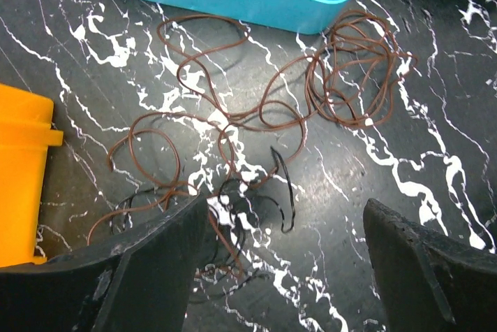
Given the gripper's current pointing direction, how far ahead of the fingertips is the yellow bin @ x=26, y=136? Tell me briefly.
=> That'd be 3.9 cm.
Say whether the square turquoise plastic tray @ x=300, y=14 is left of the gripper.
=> nope
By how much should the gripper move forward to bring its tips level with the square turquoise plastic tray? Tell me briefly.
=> Looks like 13.6 cm.
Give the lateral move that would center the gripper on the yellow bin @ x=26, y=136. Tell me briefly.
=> 14.6 cm to the left, approximately.
